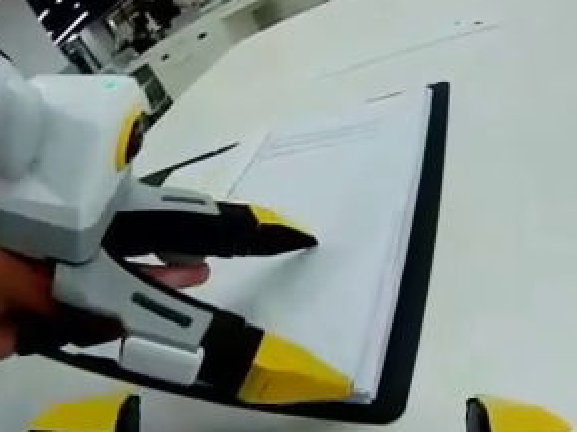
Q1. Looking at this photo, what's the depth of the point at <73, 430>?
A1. It's about 7.9 centimeters away.

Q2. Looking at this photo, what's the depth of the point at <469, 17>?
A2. It's about 49.2 centimeters away.

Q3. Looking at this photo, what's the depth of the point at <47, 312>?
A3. It's about 16.3 centimeters away.

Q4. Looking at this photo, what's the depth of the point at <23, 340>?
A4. It's about 17.5 centimeters away.

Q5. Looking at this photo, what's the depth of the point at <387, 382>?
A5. It's about 18.7 centimeters away.

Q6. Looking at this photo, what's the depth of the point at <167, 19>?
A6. It's about 476.3 centimeters away.

